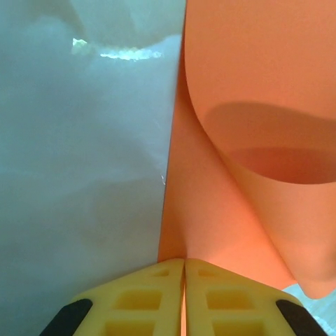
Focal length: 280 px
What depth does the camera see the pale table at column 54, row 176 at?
around 5.9cm

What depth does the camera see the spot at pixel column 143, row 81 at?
around 6.0cm

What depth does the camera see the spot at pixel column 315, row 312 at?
around 19.0cm

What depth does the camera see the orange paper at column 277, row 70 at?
around 7.8cm

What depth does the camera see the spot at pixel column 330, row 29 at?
around 8.2cm

